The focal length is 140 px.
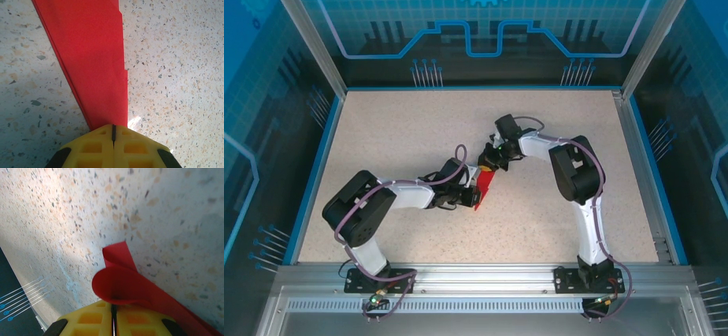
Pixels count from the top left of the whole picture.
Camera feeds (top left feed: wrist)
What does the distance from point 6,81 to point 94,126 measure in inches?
2.19

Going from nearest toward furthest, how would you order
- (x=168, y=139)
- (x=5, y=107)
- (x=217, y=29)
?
(x=5, y=107) < (x=168, y=139) < (x=217, y=29)

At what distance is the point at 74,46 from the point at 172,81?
0.306 feet

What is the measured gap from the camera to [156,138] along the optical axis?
114 millimetres

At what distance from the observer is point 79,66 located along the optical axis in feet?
0.268

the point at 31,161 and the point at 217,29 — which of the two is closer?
the point at 31,161

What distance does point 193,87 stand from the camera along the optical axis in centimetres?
14.0

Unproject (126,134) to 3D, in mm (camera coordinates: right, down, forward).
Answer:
(9, 29, 78)

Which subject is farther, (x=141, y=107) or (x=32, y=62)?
(x=141, y=107)

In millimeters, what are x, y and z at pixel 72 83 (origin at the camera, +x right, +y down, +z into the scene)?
(-25, 0, 84)

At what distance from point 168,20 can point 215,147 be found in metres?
0.148

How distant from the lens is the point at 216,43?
16.5 centimetres

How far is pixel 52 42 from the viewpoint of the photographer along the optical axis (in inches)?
3.18

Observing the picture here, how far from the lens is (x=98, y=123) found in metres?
0.088

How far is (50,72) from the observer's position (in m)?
0.081

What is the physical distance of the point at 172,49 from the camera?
13.0 centimetres

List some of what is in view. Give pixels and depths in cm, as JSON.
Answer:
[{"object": "paper", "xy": [90, 59], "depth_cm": 8.4}]

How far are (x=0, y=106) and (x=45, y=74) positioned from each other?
27 millimetres
